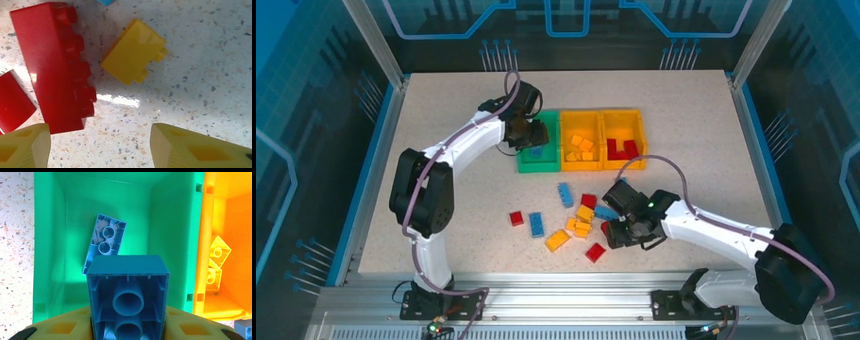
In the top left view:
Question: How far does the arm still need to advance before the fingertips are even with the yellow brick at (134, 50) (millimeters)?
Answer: 29 millimeters

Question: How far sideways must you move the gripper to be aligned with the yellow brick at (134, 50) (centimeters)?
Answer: right: 1.8 centimeters

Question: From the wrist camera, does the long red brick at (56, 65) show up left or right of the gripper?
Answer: left

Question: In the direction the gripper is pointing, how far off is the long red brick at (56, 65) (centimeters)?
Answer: 1.7 centimeters

